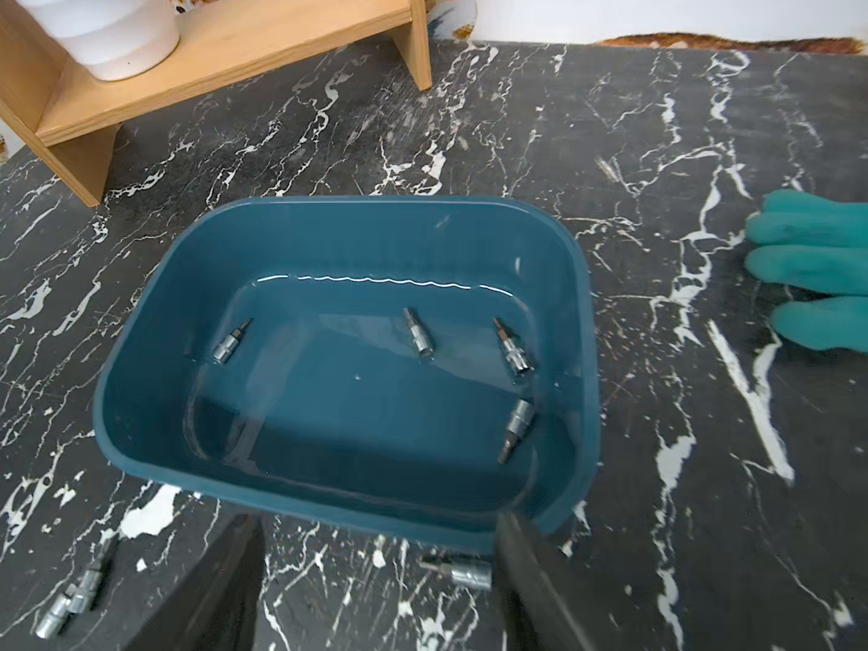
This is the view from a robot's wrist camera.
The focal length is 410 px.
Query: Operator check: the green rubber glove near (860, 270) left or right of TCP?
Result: Right.
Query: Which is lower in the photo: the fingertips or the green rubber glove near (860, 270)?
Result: The fingertips.
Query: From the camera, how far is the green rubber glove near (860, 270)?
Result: 21.8 cm.
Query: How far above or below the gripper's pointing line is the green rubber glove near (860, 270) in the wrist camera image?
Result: 0.3 cm up.
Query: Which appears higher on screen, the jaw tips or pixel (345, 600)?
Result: The jaw tips.
